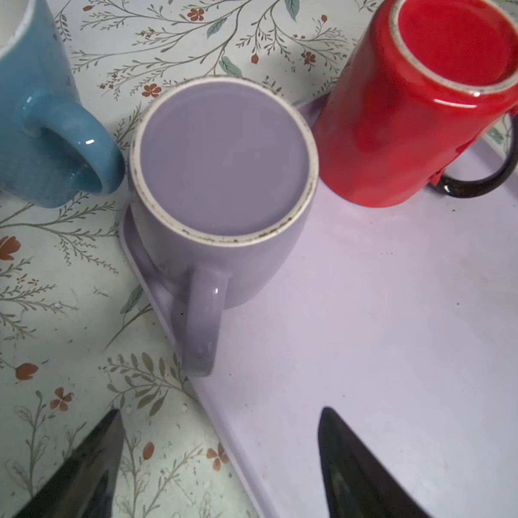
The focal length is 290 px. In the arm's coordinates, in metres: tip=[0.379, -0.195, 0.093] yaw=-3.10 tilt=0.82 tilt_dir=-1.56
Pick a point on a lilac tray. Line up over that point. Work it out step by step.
Lilac tray: pixel (442, 315)
Where the gripper would land: (213, 406)
Error right in the image ≈ 0.149 m
Error up in the image ≈ 0.047 m
Image right, in the arm's axes = (cos(yaw), sin(yaw)) = (cos(-3.10), sin(-3.10)) = (-0.999, -0.042)
Image up, in the arm's axes = (-sin(yaw), cos(yaw)) = (0.042, -0.999)
Move = error right × image right + error up × image up = 0.149 × (-0.999, -0.042) + 0.047 × (0.042, -0.999) = (-0.147, -0.053) m
New position = tip + move = (0.379, -0.195) + (-0.147, -0.053) = (0.232, -0.248) m
Distance to move = √((-0.147)² + (-0.053)²) = 0.156 m
Lined up to begin with (within 0.02 m)? 0.156 ≥ 0.02, so no
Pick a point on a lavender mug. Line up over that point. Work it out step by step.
Lavender mug: pixel (223, 152)
Where the gripper would land: (213, 406)
Error right in the image ≈ 0.004 m
Error up in the image ≈ 0.092 m
Image right, in the arm's axes = (cos(yaw), sin(yaw)) = (cos(-3.10), sin(-3.10)) = (-0.999, -0.042)
Image up, in the arm's axes = (-sin(yaw), cos(yaw)) = (0.042, -0.999)
Move = error right × image right + error up × image up = 0.004 × (-0.999, -0.042) + 0.092 × (0.042, -0.999) = (0.000, -0.092) m
New position = tip + move = (0.379, -0.195) + (0.000, -0.092) = (0.379, -0.287) m
Distance to move = √(0.000² + (-0.092)²) = 0.092 m
Lined up to begin with (within 0.02 m)? 0.092 ≥ 0.02, so no
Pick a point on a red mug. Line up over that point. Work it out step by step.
Red mug: pixel (436, 74)
Where the gripper would land: (213, 406)
Error right in the image ≈ 0.101 m
Error up in the image ≈ 0.133 m
Image right, in the arm's axes = (cos(yaw), sin(yaw)) = (cos(-3.10), sin(-3.10)) = (-0.999, -0.042)
Image up, in the arm's axes = (-sin(yaw), cos(yaw)) = (0.042, -0.999)
Move = error right × image right + error up × image up = 0.101 × (-0.999, -0.042) + 0.133 × (0.042, -0.999) = (-0.095, -0.137) m
New position = tip + move = (0.379, -0.195) + (-0.095, -0.137) = (0.284, -0.332) m
Distance to move = √((-0.095)² + (-0.137)²) = 0.167 m
Lined up to begin with (within 0.02 m)? 0.167 ≥ 0.02, so no
